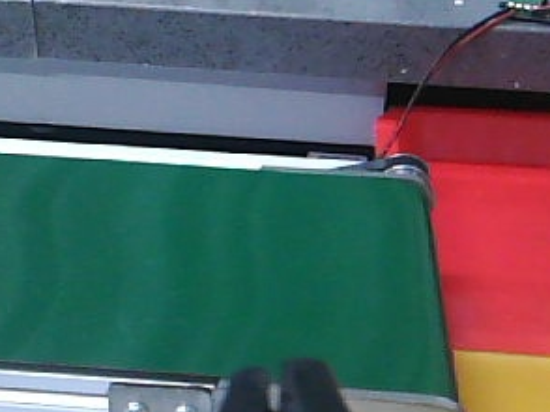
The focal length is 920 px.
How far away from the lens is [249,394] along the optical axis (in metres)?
0.10

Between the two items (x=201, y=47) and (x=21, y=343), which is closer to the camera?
(x=21, y=343)

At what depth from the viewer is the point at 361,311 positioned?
32.8cm

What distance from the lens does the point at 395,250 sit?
1.200 ft

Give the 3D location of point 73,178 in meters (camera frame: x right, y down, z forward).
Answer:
(-0.089, -0.012, 0.409)

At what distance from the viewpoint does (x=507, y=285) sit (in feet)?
1.54

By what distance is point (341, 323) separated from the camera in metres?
0.32

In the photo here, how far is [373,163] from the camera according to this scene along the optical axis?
43.7cm

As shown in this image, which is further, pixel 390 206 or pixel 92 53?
pixel 92 53

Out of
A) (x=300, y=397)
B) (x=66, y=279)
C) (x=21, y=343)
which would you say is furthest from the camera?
(x=66, y=279)

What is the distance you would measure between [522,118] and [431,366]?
31.2 centimetres

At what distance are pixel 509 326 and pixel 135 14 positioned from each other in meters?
0.29

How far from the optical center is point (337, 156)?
23.88 inches

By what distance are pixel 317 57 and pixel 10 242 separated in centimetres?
26.1

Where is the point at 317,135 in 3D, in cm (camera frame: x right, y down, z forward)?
(2.8, -4.6, 60.3)

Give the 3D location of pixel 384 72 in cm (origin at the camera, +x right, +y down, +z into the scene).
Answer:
(6.7, -8.2, 56.2)

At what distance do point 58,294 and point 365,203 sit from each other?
0.14m

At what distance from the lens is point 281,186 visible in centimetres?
41.0

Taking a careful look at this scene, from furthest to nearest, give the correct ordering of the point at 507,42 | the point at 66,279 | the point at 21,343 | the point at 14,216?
the point at 507,42 > the point at 14,216 > the point at 66,279 > the point at 21,343

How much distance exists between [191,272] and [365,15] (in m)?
0.27

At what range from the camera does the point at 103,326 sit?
0.32m

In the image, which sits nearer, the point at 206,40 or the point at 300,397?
the point at 300,397
